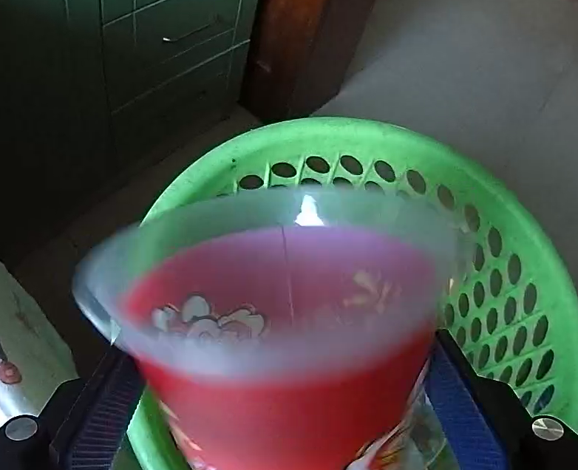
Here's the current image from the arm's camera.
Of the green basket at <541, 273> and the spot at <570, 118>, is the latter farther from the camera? Yes.
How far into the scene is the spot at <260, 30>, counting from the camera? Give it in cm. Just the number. 101.3
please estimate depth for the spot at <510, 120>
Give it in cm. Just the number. 158.9
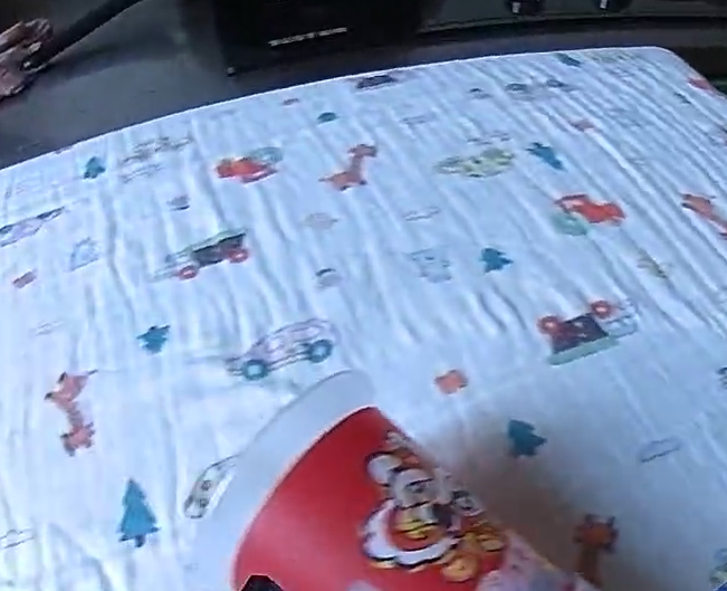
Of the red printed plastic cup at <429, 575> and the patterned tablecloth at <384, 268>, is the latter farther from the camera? Yes.
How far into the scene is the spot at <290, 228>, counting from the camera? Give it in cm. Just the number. 39.5
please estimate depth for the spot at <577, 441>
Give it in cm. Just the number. 27.9
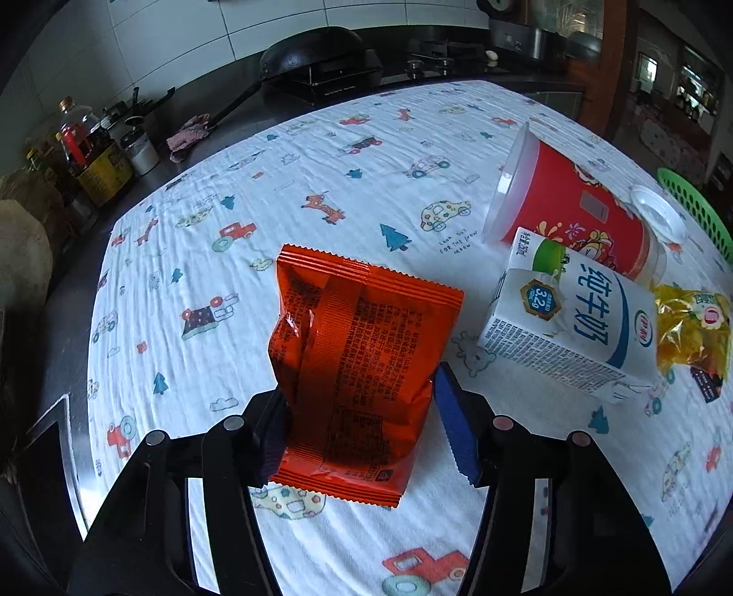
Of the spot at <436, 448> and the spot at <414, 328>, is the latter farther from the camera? No.
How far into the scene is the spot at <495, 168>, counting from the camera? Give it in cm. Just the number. 24.8
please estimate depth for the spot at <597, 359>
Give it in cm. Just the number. 10.0
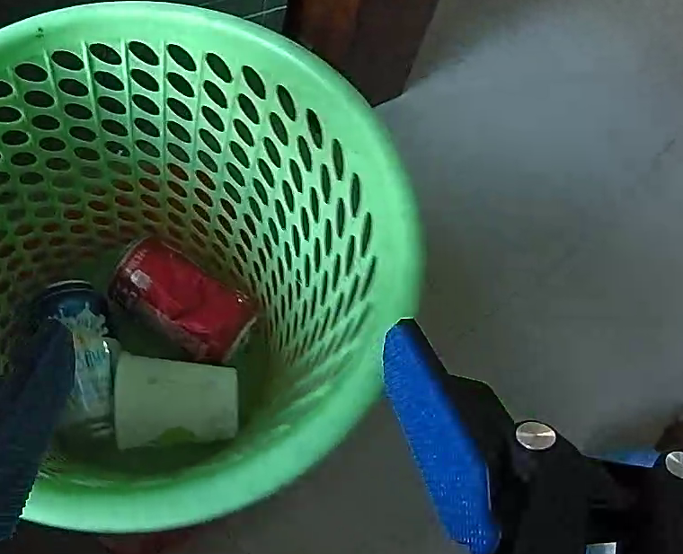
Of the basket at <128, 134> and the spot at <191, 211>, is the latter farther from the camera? Yes.
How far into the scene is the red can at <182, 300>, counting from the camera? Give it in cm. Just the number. 40.1
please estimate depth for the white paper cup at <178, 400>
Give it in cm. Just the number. 36.5
